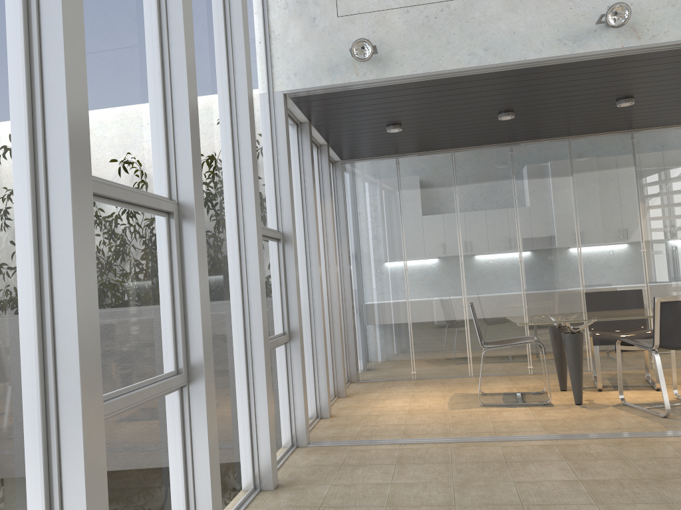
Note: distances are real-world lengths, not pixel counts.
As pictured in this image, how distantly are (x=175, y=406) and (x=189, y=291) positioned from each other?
50cm

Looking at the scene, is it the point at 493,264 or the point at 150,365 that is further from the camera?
the point at 493,264

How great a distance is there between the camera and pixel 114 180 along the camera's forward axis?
87.6 inches

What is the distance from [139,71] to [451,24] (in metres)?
2.65

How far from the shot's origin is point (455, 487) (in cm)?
331

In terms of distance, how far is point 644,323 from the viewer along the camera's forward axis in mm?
5959

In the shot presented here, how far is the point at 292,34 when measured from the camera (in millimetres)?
4530

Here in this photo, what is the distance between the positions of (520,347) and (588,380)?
834 millimetres

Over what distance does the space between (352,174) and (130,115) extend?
4.96 m

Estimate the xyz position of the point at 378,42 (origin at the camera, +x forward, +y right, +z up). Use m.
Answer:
(4.42, 0.28, 1.60)

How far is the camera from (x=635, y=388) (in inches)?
221

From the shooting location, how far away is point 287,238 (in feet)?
14.7

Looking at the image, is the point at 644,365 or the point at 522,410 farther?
the point at 644,365

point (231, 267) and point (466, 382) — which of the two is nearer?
point (231, 267)

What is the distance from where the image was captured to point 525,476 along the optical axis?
342cm

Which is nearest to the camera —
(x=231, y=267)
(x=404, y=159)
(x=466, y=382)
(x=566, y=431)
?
(x=231, y=267)

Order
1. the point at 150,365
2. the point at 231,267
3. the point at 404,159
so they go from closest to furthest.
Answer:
the point at 150,365
the point at 231,267
the point at 404,159

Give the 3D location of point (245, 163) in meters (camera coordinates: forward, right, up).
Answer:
(3.59, -0.58, 0.56)

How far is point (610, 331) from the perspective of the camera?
6.06 meters

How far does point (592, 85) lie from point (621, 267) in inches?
101

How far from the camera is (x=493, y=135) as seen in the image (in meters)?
6.43

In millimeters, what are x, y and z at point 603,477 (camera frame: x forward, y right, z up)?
(3314, 1478, -1250)

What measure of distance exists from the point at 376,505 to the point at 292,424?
1376mm
